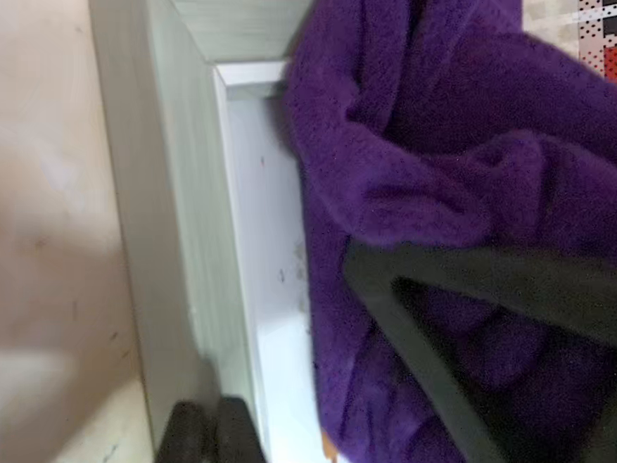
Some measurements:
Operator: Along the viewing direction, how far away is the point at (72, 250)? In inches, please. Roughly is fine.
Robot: Roughly 3 in.
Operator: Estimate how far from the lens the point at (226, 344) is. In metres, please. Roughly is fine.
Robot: Roughly 0.10 m.
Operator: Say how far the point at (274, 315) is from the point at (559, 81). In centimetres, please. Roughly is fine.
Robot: Roughly 9 cm.
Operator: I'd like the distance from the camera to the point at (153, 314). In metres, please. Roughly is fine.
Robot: Roughly 0.10 m.
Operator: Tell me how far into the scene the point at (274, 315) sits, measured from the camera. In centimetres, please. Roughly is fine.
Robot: Roughly 13 cm.
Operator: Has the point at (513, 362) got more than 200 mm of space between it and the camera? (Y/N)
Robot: N.
